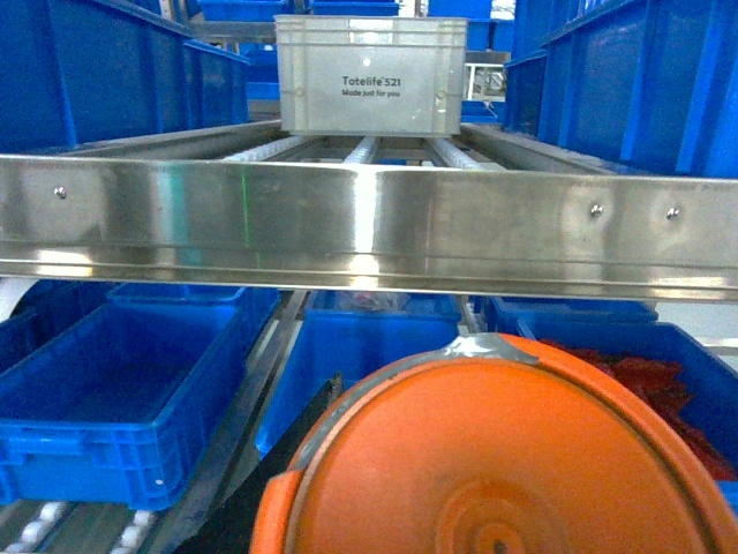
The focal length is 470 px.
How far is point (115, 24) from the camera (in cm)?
56.2
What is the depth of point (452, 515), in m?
0.083
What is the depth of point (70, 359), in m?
0.913
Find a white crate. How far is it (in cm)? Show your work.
Position in the image: (358, 75)
Opposite edges: (279, 74), (462, 78)
Size in the image = √((462 - 279)² + (78 - 74)²) = 183 px
Actual size ≈ 36.6 cm
Depth = focal length × actual size / size in the image = 470 × 36.6 / 183 = 94.0 cm
